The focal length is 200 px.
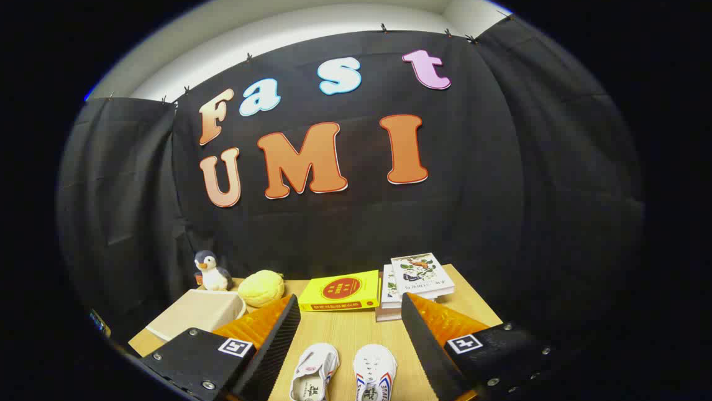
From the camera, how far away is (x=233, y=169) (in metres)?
0.818

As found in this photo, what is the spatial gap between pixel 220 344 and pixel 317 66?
1.015m

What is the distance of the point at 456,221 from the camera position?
756 mm

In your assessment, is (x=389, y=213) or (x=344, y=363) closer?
(x=344, y=363)

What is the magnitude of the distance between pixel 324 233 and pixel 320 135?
1.471ft

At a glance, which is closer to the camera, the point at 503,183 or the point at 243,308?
the point at 243,308

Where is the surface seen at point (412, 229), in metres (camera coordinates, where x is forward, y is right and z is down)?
(0.769, 0.224, 0.129)

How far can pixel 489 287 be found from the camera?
71.7cm

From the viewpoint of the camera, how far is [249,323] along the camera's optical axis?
88 mm

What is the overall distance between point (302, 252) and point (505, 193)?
3.000 ft

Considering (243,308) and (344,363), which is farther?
(243,308)

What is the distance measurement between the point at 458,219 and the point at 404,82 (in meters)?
0.676

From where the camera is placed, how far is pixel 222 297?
0.387 m

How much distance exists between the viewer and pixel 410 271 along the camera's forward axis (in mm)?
562

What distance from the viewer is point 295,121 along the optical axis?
755 millimetres

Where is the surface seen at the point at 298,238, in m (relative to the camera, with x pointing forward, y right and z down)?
(0.831, -0.245, 0.184)

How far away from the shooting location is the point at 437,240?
76.1 centimetres

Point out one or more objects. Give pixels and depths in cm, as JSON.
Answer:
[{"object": "storage box", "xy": [196, 313], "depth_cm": 30.1}, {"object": "yellow plush", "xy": [261, 288], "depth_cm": 54.4}, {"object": "toy penguin", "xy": [212, 271], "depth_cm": 62.4}, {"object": "yellow book", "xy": [340, 291], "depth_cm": 55.4}, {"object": "table", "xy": [345, 330], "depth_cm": 43.6}]
